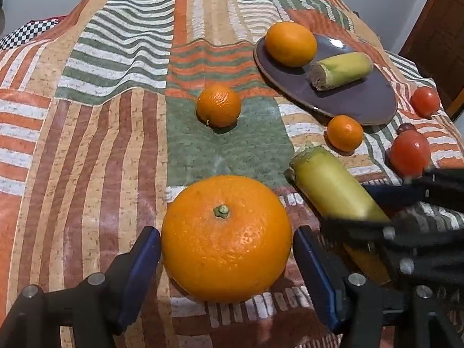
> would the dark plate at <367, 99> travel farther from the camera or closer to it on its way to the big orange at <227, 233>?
Closer.
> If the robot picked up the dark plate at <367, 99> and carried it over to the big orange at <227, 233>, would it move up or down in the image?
Down.
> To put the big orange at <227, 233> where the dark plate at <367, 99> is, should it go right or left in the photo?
Right.
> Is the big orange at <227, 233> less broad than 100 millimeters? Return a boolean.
True
